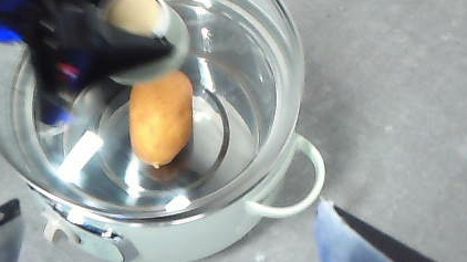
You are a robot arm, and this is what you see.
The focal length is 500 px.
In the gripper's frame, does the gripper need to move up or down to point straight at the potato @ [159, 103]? down
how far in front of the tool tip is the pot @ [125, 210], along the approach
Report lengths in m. 0.201 meters
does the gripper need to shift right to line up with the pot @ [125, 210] no
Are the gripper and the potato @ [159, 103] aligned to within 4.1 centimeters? no
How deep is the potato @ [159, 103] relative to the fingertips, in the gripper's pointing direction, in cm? 28.8 centimeters
